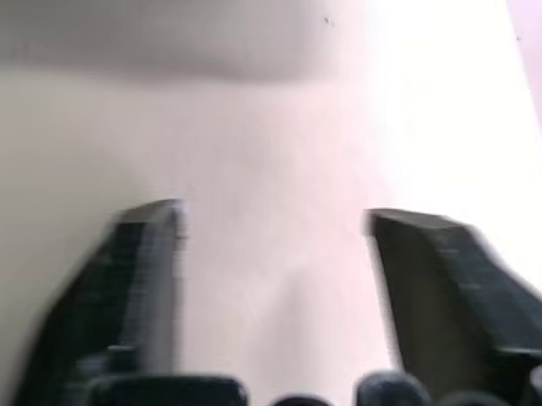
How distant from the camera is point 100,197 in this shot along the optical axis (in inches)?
3.79

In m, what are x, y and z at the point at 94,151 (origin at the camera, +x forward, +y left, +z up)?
(0.098, 0.030, 0.009)

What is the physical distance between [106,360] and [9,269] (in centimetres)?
2.5

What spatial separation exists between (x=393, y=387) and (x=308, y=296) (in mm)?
77

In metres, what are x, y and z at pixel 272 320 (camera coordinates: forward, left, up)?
(0.127, 0.000, -0.025)

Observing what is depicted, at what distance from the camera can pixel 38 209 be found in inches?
3.42

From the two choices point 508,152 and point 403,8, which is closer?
point 403,8

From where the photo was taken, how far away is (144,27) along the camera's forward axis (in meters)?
0.113

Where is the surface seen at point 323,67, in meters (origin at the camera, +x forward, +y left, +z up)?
(0.167, -0.014, 0.038)

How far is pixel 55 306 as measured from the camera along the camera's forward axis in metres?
0.076

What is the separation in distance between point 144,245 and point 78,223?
1.3 cm

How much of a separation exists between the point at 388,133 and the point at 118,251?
0.124 metres

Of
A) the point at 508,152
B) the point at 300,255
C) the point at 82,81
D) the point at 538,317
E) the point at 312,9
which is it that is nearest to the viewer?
the point at 538,317

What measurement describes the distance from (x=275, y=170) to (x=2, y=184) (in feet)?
0.226

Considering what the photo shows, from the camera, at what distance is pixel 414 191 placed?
0.197 metres

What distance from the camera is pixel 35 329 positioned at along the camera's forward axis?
82mm

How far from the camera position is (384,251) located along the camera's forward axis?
12.3 cm

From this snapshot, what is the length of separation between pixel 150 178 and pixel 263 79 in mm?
48

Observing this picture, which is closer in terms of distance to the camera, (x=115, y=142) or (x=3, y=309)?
(x=3, y=309)

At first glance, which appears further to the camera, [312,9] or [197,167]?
[312,9]

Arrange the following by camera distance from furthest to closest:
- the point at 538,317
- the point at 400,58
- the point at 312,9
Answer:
the point at 400,58 > the point at 312,9 > the point at 538,317

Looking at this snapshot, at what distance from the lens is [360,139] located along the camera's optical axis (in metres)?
0.176

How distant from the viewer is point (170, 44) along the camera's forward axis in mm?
119
